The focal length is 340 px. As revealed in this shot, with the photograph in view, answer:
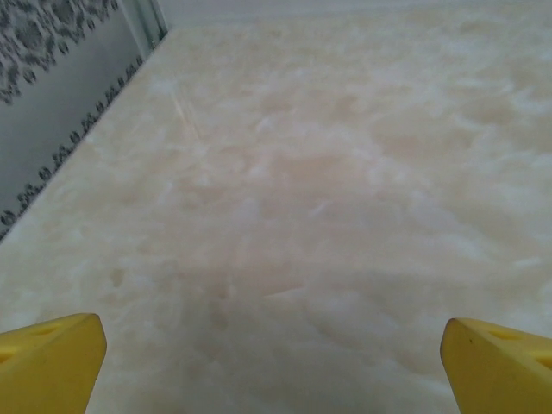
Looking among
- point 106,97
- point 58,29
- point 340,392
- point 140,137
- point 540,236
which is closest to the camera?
point 340,392

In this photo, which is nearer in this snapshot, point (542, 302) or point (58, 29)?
point (542, 302)

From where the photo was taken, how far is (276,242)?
212 mm

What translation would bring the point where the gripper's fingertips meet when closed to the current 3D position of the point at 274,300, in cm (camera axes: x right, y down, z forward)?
(0.2, 1.6, 9.4)

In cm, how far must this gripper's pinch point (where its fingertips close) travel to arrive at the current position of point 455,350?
4.8

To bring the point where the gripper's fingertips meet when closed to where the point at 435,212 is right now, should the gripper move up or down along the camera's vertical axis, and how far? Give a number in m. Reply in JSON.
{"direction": "up", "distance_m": 0.033}

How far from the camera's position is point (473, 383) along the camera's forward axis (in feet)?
0.27

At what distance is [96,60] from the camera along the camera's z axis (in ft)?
1.36

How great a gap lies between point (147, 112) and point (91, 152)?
6.6 cm

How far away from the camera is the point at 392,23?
377 millimetres

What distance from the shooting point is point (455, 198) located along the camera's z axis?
0.700 feet

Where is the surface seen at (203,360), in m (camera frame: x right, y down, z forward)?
(-0.034, 0.077, 0.173)

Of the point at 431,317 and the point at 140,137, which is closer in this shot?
the point at 431,317

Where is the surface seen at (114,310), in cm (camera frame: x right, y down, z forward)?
(-9.2, 5.9, 19.8)

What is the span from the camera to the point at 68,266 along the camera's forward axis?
0.738ft

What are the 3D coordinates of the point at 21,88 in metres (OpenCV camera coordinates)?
(-0.241, -0.118, 0.325)

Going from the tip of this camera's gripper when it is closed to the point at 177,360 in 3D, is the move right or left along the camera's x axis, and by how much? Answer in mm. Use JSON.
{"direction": "left", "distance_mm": 49}

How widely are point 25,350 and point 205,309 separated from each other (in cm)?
12.5

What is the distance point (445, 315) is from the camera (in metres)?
0.17

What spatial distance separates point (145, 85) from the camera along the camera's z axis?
0.37m

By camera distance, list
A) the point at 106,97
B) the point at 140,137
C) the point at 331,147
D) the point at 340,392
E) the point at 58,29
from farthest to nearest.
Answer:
the point at 106,97
the point at 58,29
the point at 140,137
the point at 331,147
the point at 340,392

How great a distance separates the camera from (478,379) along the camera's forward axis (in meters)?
0.08

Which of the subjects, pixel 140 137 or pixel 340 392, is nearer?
pixel 340 392

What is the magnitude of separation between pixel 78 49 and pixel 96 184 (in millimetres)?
217

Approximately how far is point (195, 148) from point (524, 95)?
269mm

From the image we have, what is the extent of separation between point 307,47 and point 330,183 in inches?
8.25

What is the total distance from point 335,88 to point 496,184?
0.16m
